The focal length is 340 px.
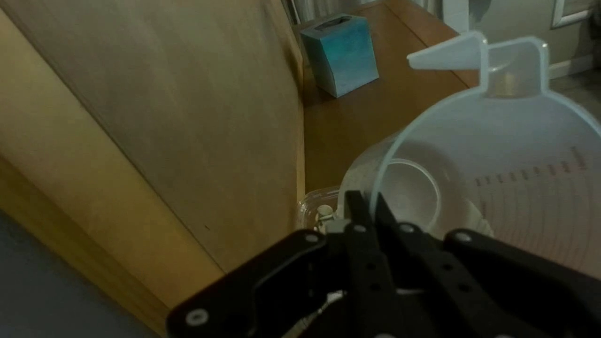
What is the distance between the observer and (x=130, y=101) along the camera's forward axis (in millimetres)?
178

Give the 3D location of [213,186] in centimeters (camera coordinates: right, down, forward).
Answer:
(-6.2, 1.0, 24.1)

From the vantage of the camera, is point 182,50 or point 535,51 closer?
point 535,51

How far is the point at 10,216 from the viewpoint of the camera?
0.13 m

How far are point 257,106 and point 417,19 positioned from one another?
800mm

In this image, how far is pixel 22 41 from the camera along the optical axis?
128 millimetres

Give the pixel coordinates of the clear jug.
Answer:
(516,136)

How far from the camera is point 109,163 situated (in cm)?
15.3

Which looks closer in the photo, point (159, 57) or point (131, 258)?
point (131, 258)

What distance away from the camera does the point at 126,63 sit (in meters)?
0.18

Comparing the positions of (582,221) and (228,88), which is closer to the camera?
(582,221)

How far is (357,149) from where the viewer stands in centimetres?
58.1

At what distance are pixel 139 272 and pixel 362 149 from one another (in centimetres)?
46.7

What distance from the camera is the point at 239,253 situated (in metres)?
0.25

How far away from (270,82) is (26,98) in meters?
0.41

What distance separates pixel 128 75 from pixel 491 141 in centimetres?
20.6

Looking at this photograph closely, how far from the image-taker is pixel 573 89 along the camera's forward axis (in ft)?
6.78

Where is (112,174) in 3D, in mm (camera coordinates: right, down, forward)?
(-85, 2, 153)
